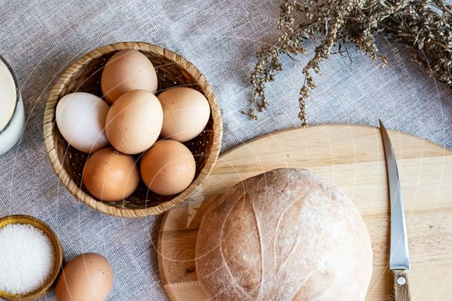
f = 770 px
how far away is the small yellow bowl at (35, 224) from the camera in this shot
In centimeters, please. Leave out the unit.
68.8

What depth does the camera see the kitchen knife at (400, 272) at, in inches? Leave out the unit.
27.5

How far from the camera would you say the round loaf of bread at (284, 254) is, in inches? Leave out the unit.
25.2

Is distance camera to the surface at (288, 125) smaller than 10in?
No.

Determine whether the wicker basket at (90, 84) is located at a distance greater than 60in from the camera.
No.

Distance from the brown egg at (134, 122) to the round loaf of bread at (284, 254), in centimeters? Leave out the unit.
16.6

